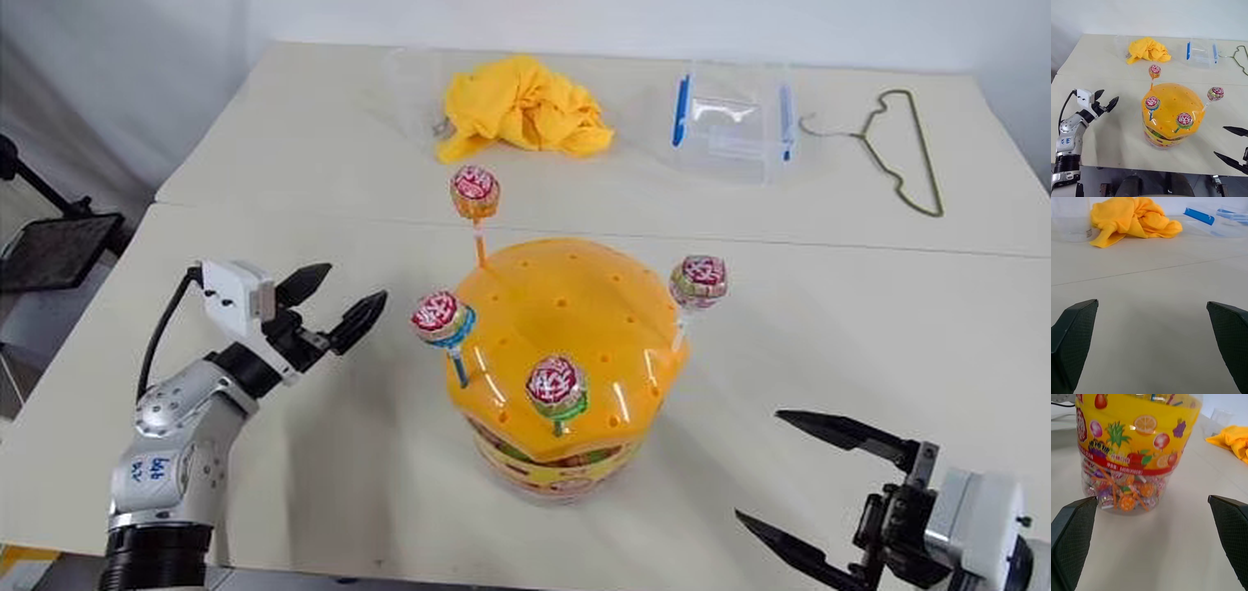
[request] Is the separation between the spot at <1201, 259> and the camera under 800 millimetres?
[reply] yes
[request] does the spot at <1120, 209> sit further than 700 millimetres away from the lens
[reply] no
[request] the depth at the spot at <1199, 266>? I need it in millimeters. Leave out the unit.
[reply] 307
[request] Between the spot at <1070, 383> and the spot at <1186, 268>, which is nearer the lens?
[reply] spot at <1070, 383>
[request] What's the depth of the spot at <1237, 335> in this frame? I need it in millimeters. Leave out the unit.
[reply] 73
